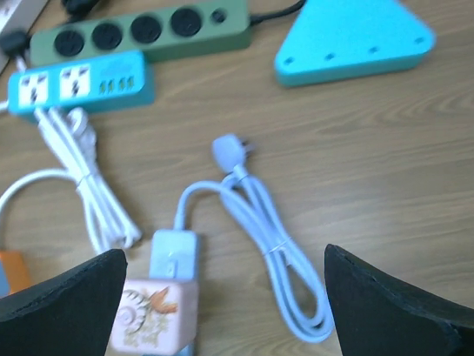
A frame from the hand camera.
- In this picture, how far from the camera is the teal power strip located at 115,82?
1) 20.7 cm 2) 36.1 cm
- 2) 36.1 cm
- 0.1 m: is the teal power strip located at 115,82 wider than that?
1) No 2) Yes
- 1) No
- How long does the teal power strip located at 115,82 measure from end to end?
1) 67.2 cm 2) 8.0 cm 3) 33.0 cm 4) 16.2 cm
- 4) 16.2 cm
